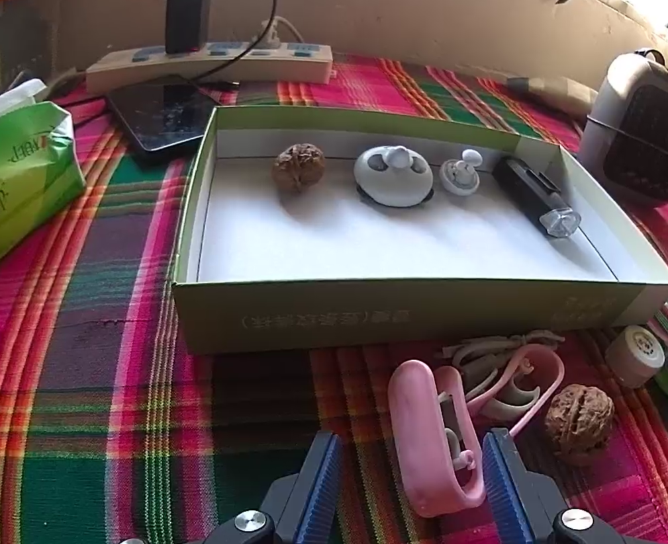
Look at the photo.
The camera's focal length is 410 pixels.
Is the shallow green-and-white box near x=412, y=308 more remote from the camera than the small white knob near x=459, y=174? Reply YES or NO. NO
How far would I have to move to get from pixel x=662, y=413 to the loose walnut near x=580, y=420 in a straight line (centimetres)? It comes to 8.2 cm.
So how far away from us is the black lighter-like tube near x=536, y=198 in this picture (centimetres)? It's about 23.3 cm away.
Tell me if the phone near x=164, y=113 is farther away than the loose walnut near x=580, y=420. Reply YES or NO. YES
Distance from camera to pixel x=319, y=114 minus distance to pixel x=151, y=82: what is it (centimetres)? Depth difference is -9.5 cm.
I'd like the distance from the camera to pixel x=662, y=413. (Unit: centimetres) That's 14.5 cm.
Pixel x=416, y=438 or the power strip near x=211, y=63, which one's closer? Should be pixel x=416, y=438.
